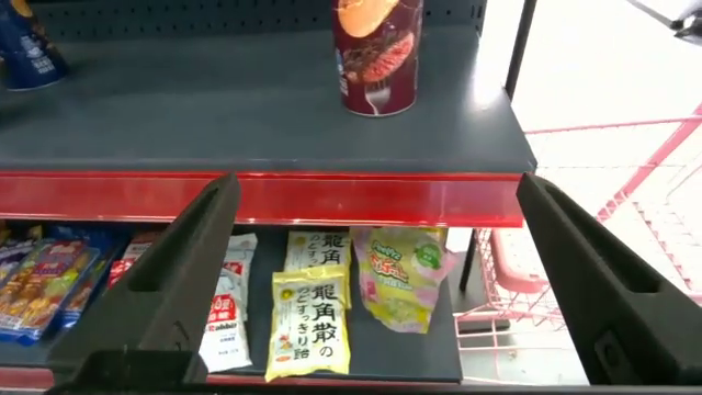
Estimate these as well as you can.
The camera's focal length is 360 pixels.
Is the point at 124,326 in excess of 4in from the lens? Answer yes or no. No
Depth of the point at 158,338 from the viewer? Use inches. 2.8
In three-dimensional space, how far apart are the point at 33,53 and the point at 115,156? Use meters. 0.221
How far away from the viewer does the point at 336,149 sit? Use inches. 12.0
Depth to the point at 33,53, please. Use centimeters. 40.1
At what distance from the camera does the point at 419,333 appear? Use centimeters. 74.6
